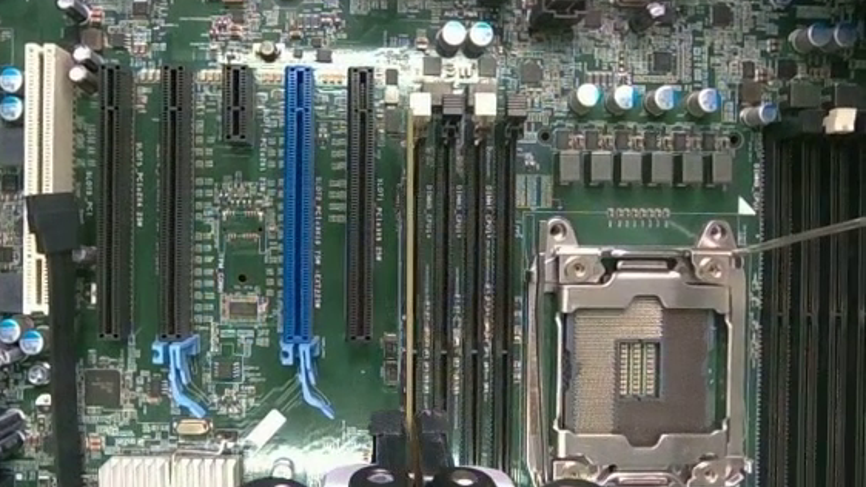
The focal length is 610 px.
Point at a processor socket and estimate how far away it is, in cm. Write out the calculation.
Location: (647, 316)
Edges: (557, 368), (745, 364)
Size in the image = √((745 − 557)² + (368 − 364)²) = 188 px
True size ≈ 6.6 cm
Depth = focal length × true size / size in the image = 610 × 6.6 / 188 = 21.4 cm
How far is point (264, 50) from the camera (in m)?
0.20
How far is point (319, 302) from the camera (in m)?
0.21
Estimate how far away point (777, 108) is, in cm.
20.9
